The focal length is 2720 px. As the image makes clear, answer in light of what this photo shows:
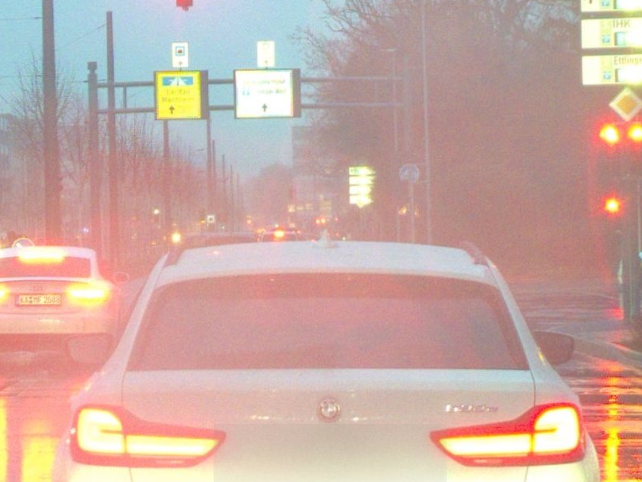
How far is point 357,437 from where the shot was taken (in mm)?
8005

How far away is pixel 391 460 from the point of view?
8.01 meters

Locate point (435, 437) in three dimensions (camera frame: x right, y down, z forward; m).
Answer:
(0.34, 0.58, 8.00)

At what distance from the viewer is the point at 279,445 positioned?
801 centimetres

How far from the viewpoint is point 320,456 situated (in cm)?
801

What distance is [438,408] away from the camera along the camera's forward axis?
802 centimetres

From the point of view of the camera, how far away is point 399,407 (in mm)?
8027

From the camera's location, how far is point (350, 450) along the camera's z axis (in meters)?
8.01

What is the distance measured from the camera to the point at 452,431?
315 inches

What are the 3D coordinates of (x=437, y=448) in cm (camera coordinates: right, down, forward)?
(34, 60, 800)

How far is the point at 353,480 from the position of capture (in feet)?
26.2
